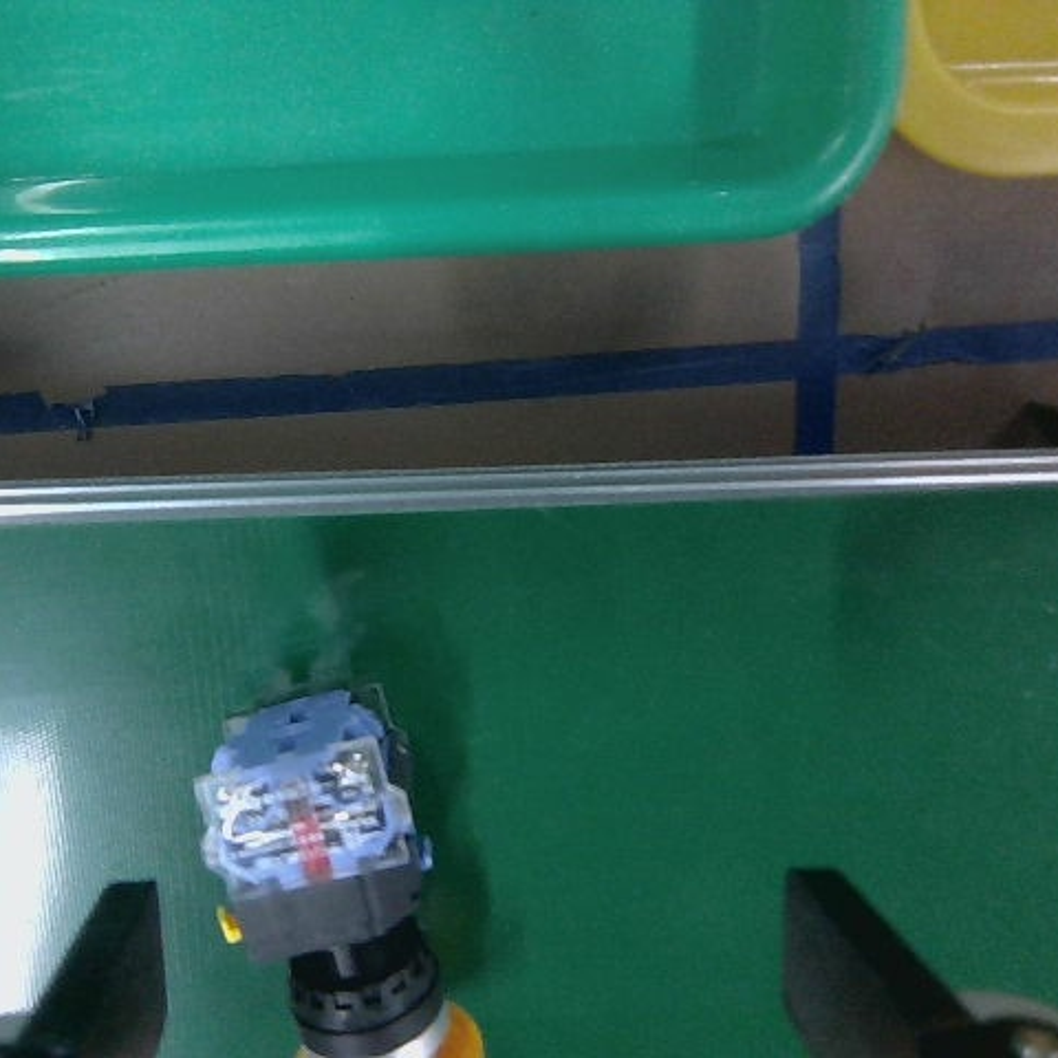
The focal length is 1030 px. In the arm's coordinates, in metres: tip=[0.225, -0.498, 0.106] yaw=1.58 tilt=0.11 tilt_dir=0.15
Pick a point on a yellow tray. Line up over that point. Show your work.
Yellow tray: pixel (995, 104)
Spot straight below the gripper: (445, 765)
Offset right in the image ≈ 0.115 m
Offset up in the image ≈ 0.128 m
Image right, in the arm's axes = (cos(yaw), sin(yaw)) = (cos(1.58), sin(1.58)) = (-0.009, 1.000)
Image up, in the arm's axes = (-sin(yaw), cos(yaw)) = (-1.000, -0.009)
Move = offset right × image right + offset up × image up = 0.115 × (-0.009, 1.000) + 0.128 × (-1.000, -0.009) = (-0.129, 0.114) m
Target = tip + move = (0.225, -0.498) + (-0.129, 0.114) = (0.096, -0.384) m
Distance to move = √((-0.129)² + 0.114²) = 0.172 m
Lined up to begin with (within 0.02 m)? 0.172 ≥ 0.02, so no
